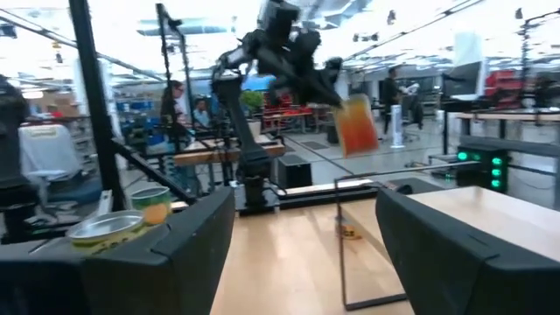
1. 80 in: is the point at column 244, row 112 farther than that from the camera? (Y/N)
N
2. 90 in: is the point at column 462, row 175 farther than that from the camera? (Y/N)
Y
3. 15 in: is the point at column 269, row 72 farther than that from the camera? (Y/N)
Y
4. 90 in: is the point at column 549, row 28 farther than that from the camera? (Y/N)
Y
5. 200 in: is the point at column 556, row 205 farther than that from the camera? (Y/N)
N
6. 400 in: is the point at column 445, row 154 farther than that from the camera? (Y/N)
N
